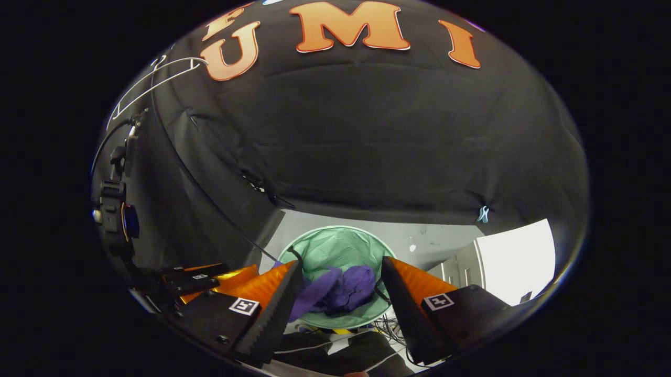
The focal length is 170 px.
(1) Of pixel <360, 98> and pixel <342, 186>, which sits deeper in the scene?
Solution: Pixel <342, 186>.
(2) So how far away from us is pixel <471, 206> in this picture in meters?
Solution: 0.853 m.
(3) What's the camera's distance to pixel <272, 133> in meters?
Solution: 0.661 m.
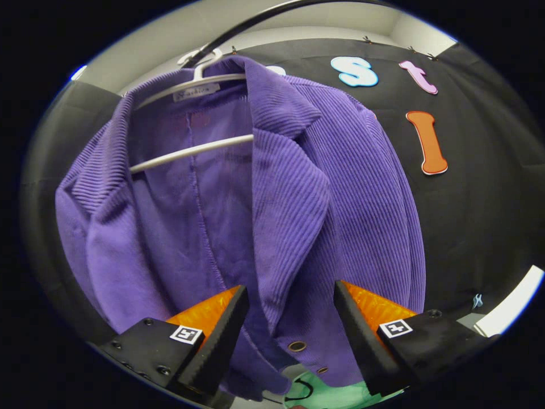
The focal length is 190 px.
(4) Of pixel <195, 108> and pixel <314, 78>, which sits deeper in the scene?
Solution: Pixel <314, 78>.
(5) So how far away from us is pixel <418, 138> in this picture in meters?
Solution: 0.519 m.
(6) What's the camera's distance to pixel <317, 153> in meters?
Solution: 0.152 m.
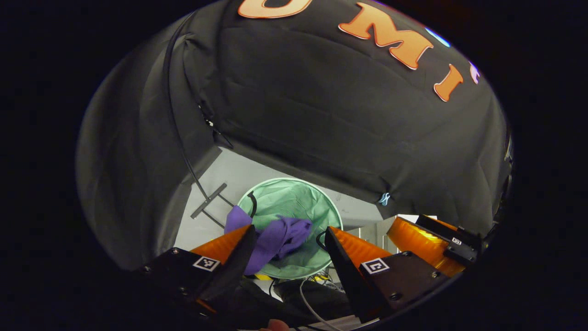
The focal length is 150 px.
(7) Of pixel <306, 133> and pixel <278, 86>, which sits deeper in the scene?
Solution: Pixel <306, 133>.
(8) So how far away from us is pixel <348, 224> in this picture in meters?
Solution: 0.894 m.
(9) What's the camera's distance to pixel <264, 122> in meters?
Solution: 0.676 m.
